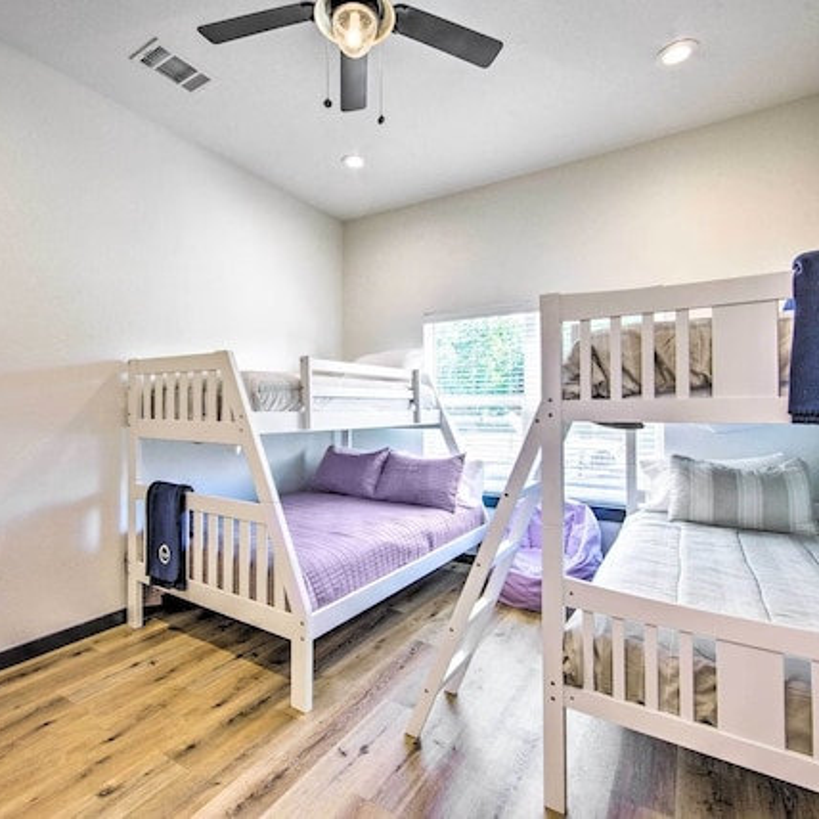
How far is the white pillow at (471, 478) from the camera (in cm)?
331.2
